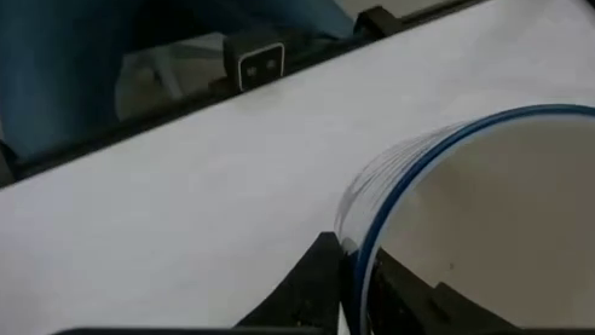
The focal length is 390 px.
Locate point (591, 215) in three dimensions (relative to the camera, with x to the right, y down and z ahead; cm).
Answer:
(8.2, 1.3, 10.6)

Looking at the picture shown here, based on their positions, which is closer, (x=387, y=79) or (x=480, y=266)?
(x=480, y=266)

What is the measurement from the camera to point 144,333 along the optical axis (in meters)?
0.04

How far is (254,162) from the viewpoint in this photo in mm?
342

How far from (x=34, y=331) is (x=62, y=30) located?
41.5 centimetres

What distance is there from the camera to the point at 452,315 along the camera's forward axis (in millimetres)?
61

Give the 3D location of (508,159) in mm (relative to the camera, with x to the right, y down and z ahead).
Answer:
(61, -2, 110)

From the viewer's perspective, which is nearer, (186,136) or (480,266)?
(480,266)

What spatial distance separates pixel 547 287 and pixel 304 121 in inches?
10.78

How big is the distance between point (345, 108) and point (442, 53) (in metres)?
0.14

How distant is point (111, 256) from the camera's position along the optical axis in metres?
0.29

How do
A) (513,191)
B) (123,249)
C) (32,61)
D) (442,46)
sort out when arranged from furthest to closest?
(32,61) > (442,46) > (123,249) > (513,191)

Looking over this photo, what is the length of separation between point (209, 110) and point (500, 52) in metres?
0.33

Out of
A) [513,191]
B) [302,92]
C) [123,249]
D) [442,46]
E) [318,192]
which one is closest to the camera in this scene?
[513,191]

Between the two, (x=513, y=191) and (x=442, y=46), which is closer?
(x=513, y=191)

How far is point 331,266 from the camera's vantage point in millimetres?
81

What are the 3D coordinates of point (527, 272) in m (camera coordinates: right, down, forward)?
(0.071, 0.033, 0.118)

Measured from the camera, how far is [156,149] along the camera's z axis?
336mm

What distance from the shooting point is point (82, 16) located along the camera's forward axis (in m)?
0.54

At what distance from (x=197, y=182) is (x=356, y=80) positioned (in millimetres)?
186

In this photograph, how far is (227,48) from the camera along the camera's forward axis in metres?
0.34

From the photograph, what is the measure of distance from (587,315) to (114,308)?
0.28 meters

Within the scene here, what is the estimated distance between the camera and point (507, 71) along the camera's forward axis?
430 mm
